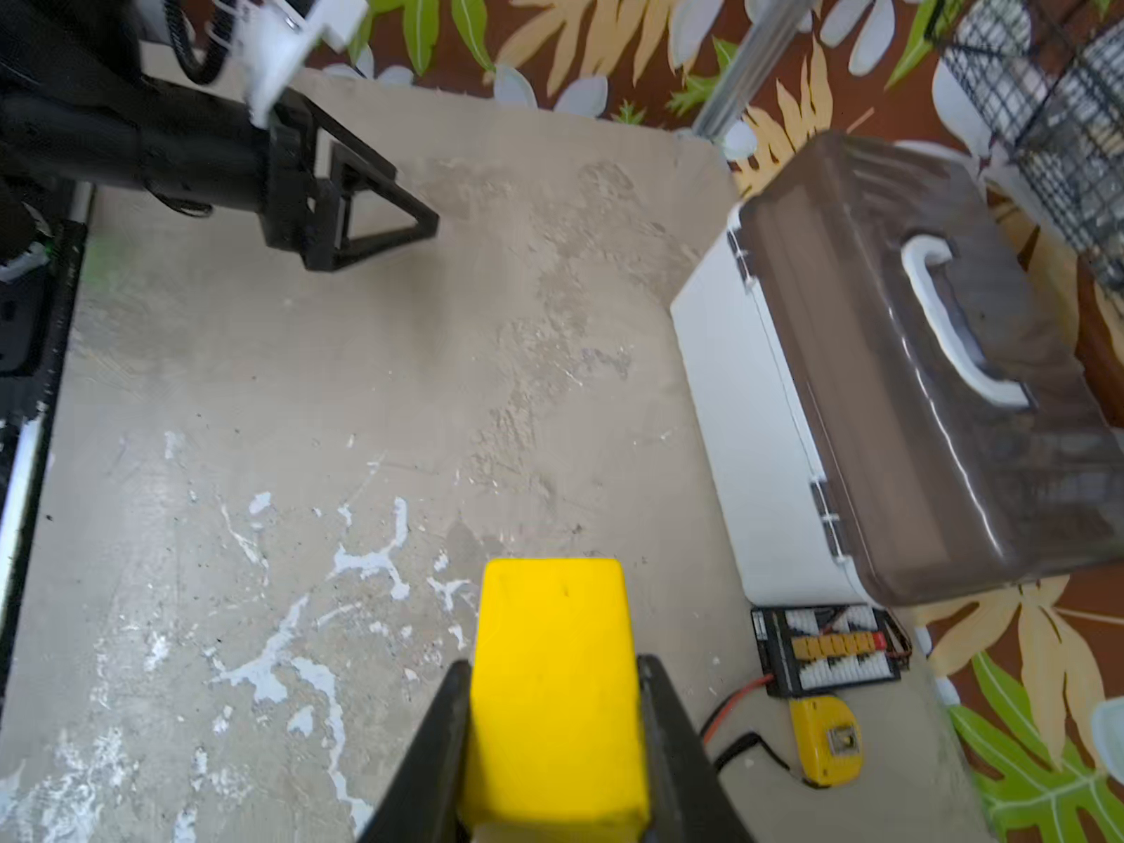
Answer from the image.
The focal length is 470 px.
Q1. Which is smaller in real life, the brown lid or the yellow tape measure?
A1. the yellow tape measure

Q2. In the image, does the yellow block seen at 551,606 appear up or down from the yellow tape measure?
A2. up

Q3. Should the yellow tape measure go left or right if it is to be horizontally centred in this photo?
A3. left

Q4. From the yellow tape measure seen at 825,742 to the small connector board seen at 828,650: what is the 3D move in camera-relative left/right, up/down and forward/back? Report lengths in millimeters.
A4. right 21 mm, up 56 mm, forward 30 mm

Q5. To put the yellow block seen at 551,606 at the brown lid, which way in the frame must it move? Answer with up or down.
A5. up

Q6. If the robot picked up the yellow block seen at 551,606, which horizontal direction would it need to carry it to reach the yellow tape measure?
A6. right

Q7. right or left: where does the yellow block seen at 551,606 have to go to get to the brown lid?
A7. right

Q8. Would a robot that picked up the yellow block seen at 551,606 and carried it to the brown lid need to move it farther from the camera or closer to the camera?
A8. farther

